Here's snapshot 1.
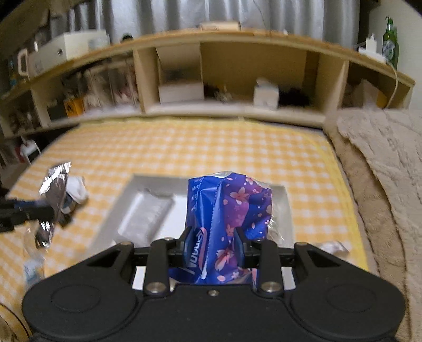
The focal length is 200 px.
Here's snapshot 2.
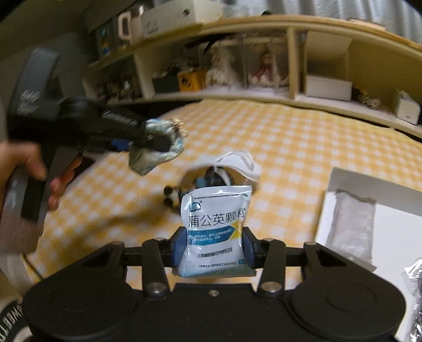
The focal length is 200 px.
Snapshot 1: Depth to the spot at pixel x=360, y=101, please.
59.3 cm
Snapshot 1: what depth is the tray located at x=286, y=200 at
33.5 cm
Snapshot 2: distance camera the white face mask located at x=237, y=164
32.5 cm
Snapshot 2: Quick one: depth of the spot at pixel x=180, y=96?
78.2 cm
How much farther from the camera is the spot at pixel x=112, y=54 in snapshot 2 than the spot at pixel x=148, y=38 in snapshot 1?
32.1 cm
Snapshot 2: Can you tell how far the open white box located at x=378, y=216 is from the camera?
23.9 cm
